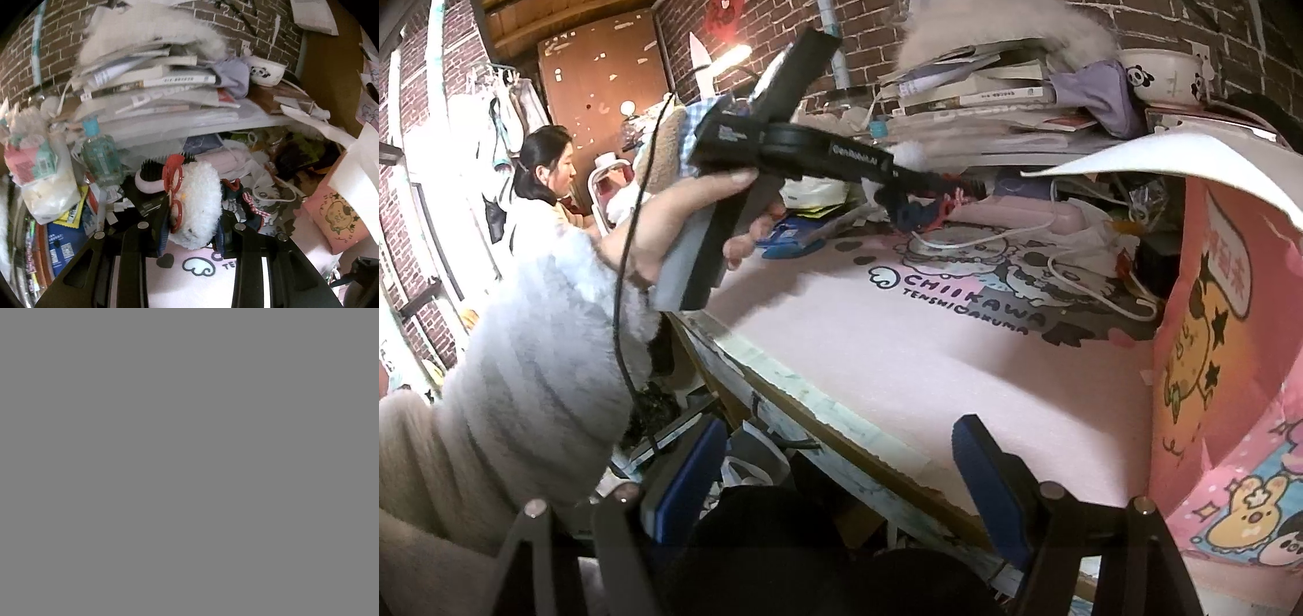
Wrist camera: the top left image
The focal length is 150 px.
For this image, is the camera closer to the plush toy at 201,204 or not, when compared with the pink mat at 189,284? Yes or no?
yes
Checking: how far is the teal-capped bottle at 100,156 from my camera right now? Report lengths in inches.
7.2 in
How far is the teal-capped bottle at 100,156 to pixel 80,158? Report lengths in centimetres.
5.9 cm
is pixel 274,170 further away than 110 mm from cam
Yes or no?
yes
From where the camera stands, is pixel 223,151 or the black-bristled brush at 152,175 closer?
the black-bristled brush at 152,175
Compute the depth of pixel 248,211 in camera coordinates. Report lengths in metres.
0.117 m
